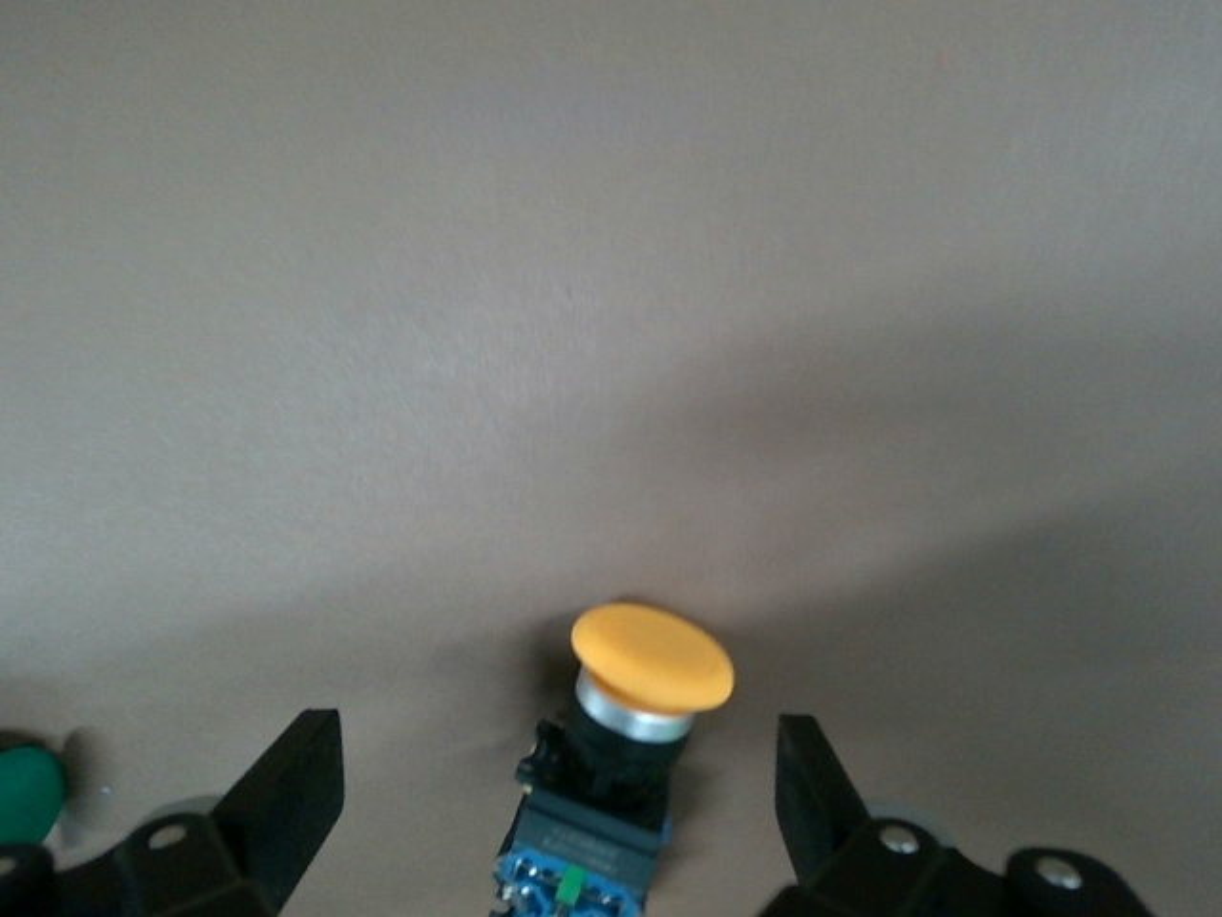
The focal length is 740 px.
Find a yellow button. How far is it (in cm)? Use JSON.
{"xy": [642, 654], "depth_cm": 16.6}
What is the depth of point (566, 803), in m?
0.170
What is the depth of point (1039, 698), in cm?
18.1
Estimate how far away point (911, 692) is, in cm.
18.5
